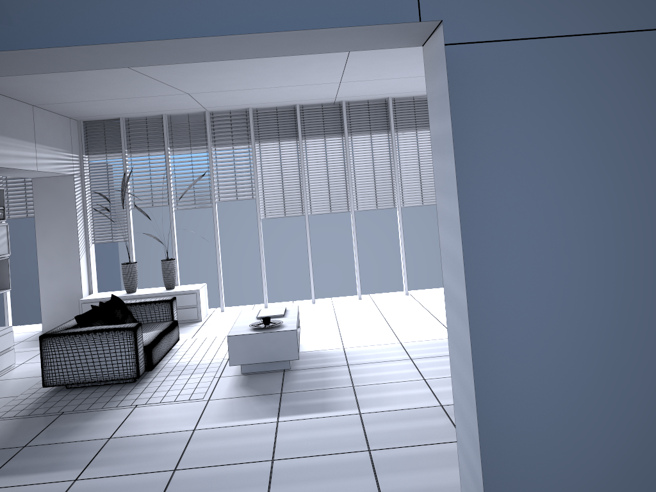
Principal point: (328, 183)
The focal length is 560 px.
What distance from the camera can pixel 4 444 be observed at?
4097 mm

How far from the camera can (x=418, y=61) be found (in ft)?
21.2

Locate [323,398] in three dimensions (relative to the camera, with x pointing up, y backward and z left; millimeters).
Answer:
(-1718, -4512, 38)

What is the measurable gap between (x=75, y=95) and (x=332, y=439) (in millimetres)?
5105

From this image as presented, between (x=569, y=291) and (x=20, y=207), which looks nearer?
(x=569, y=291)

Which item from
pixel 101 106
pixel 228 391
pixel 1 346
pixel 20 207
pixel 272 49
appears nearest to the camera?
pixel 272 49

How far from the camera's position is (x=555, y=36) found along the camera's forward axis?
98.0 inches

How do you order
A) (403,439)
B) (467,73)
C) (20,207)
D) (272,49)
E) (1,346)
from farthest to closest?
(20,207) → (1,346) → (403,439) → (467,73) → (272,49)

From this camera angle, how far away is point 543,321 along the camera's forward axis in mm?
2452

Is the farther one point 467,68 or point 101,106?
point 101,106

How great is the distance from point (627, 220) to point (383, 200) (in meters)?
6.30

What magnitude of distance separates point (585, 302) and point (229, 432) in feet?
8.78

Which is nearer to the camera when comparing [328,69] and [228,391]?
[228,391]

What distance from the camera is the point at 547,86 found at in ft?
8.14

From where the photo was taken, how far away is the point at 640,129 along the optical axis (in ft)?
8.18

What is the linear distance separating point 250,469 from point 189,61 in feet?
8.08

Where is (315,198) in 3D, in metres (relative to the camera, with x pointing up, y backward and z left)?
(-0.23, -8.73, 0.19)

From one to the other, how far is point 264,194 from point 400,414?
201 inches

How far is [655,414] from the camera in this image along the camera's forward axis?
2.46 m

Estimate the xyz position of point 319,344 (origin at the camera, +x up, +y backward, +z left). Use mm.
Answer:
(-1761, -6147, 87)

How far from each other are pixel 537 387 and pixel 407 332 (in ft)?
13.1

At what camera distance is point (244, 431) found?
3.98 m

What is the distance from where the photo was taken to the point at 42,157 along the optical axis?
728 cm
